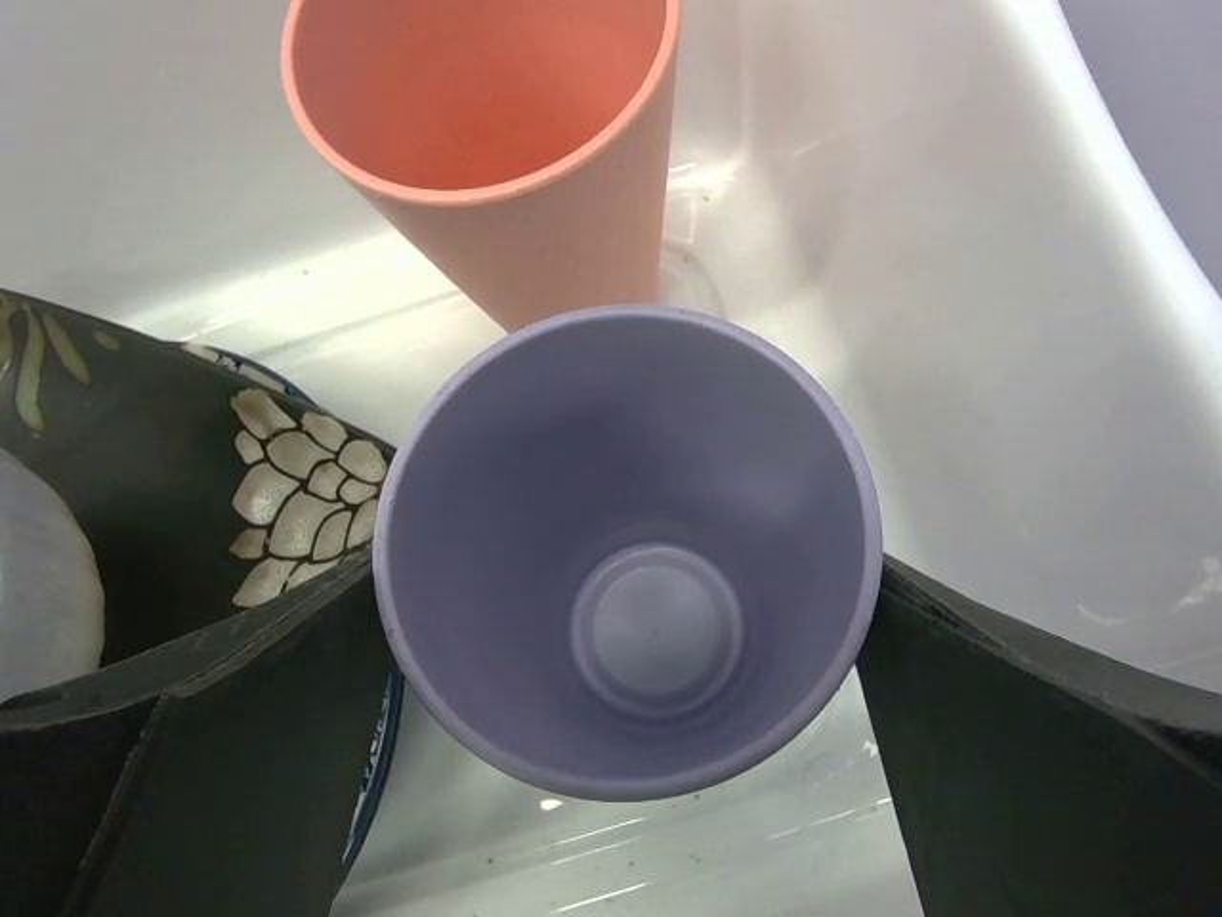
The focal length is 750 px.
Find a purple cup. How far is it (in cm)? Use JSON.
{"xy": [631, 533], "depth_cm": 18.9}
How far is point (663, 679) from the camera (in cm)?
18.0
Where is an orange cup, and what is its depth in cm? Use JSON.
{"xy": [499, 125], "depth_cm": 22.1}
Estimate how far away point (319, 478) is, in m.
0.210
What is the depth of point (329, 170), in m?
0.259
